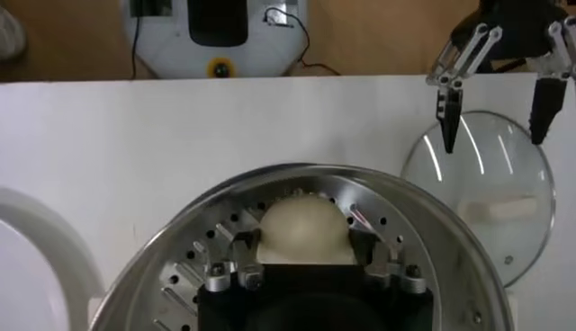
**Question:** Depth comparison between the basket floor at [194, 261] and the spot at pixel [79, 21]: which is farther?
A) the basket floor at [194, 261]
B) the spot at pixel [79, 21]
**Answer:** B

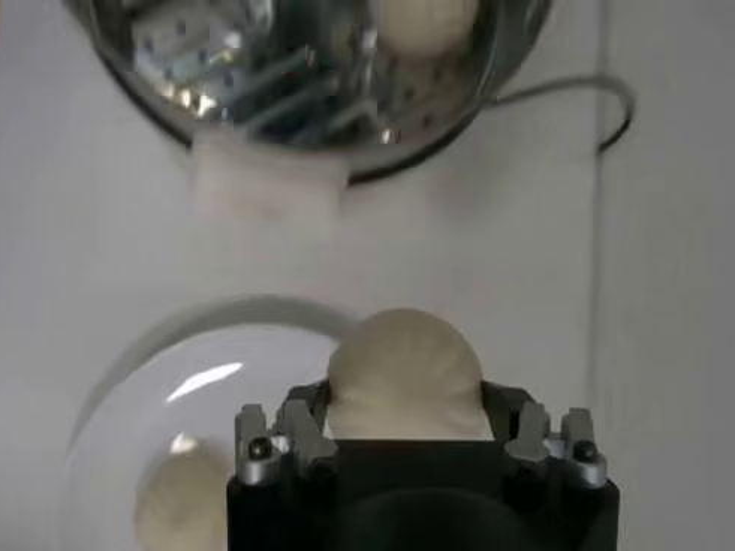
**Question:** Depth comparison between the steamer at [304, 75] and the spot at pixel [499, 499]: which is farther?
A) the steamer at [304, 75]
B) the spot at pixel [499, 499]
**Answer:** A

